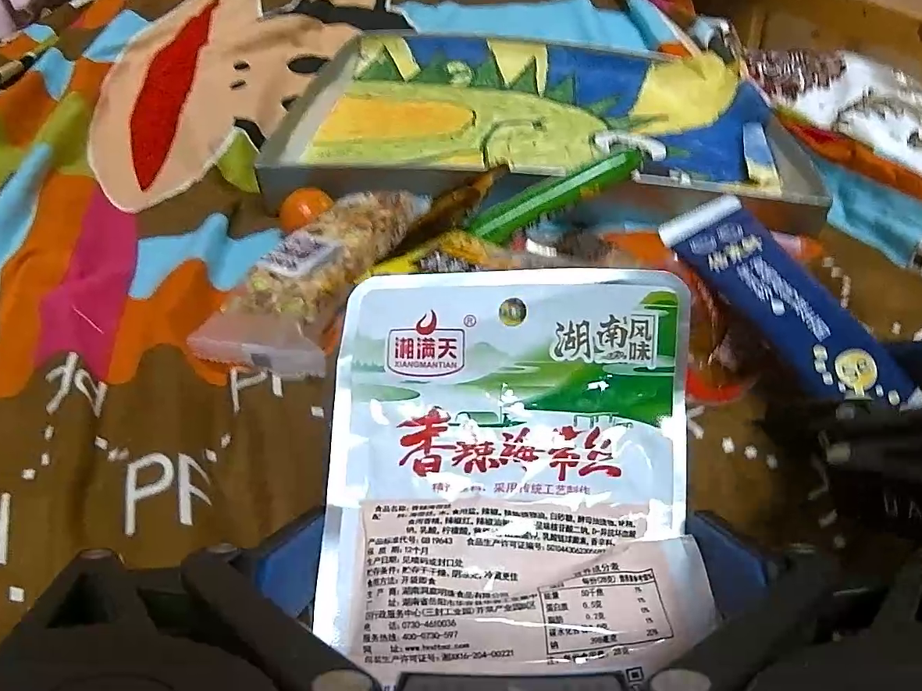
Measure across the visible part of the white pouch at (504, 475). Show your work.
Real size ≈ 9.2 cm
Edge pixels: (329, 478), (686, 472)
Apparent size = √((686 - 329)² + (478 - 472)²) = 357 px
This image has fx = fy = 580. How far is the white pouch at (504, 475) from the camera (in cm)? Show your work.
Depth = focal length × real size / apparent size = 580 × 9.2 / 357 = 14.9 cm
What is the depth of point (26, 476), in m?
0.138
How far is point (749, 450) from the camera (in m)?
0.193
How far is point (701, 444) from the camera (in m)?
0.194
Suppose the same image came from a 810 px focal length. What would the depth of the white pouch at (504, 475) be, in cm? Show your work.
Depth = focal length × real size / apparent size = 810 × 9.2 / 357 = 20.9 cm
